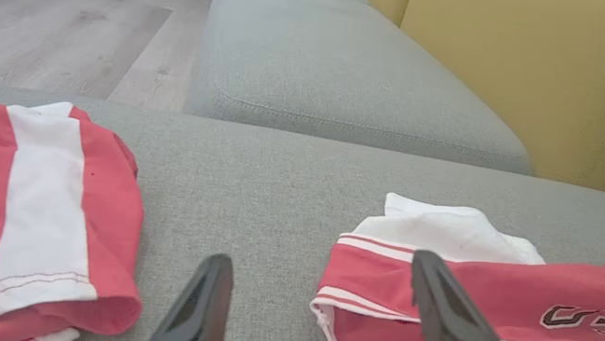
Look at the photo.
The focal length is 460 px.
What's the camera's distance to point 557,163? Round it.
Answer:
About 74 cm from the camera.
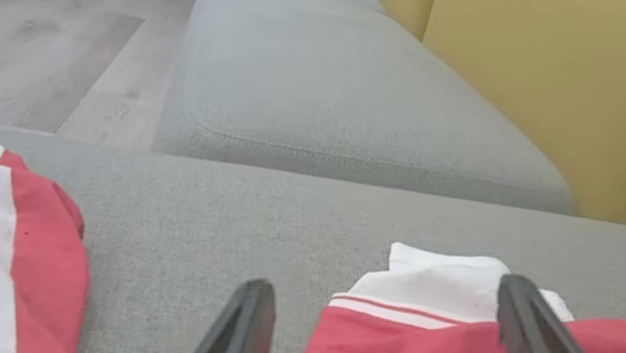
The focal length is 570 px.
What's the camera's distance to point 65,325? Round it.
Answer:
About 25 cm from the camera.
